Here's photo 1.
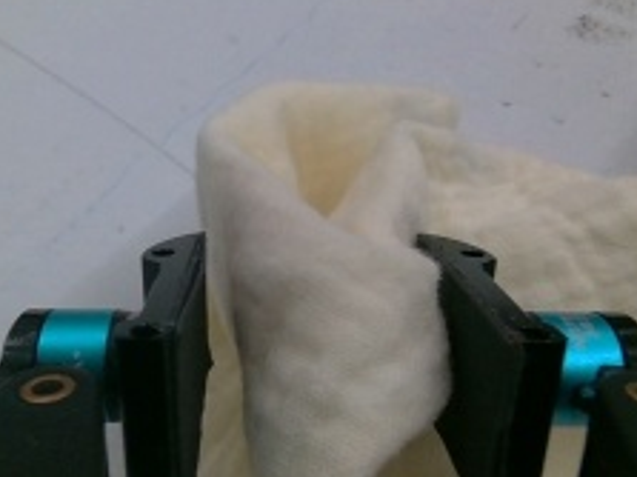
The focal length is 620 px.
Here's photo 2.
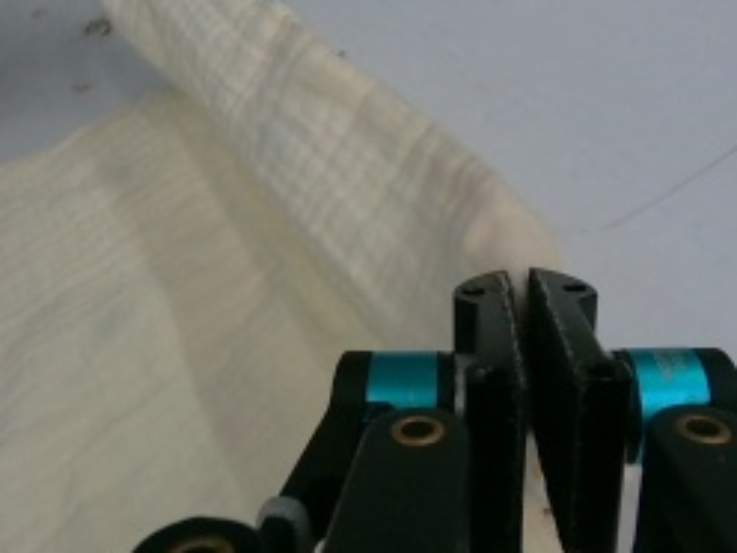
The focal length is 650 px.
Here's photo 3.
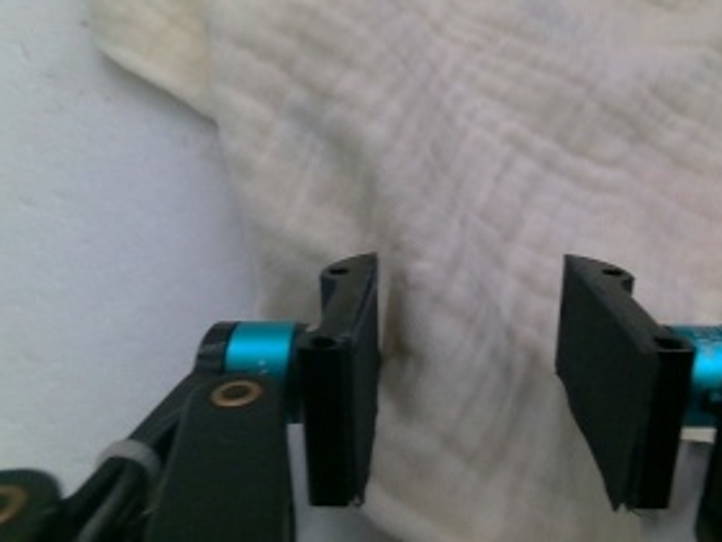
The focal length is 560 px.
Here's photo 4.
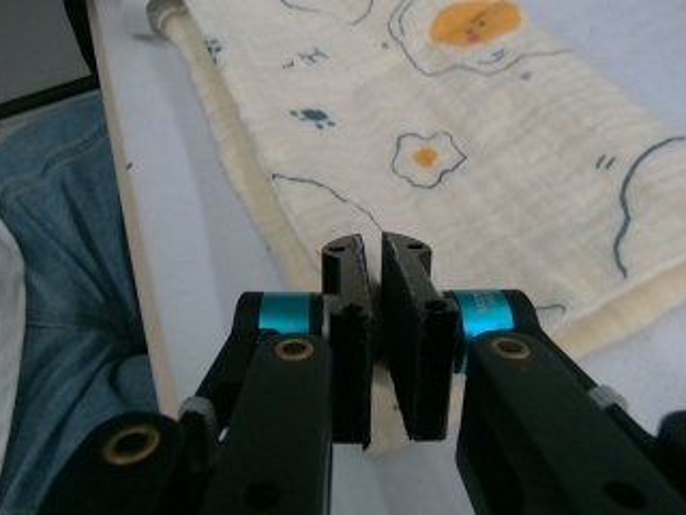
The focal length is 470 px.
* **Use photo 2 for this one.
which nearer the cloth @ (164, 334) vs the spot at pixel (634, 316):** The spot at pixel (634, 316).
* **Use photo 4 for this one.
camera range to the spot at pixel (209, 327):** 153 millimeters.
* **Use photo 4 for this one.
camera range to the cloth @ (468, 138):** 176 millimeters.
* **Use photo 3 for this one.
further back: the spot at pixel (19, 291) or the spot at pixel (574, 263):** The spot at pixel (19, 291).
